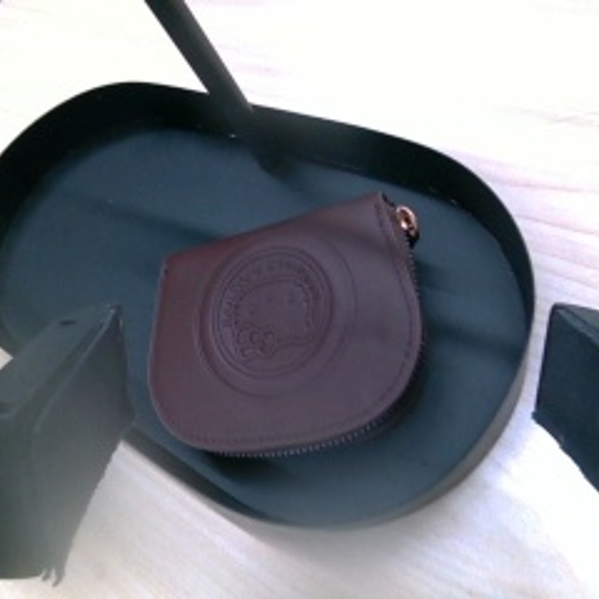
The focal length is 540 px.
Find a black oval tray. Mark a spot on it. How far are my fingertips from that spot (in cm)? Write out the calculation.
Where the fingertips would meet: at (326, 330), depth ≈ 11.2 cm
Black oval tray: at (128, 180), depth ≈ 30.5 cm
Ahead = object depth − fingertip depth = 30.5 − 11.2 = 19.3 cm
Right of the fingertips ≈ -9.6 cm
Down from the fingertips ≈ -7.3 cm
Distance = √(ahead² + right² + down²) = √(19.3² + (-9.6)² + (-7.3)²) = 22.8 cm
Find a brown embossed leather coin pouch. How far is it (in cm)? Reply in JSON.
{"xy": [290, 328], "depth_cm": 19.0}
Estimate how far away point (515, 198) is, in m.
0.219
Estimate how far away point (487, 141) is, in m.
0.235
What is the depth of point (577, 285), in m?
0.195
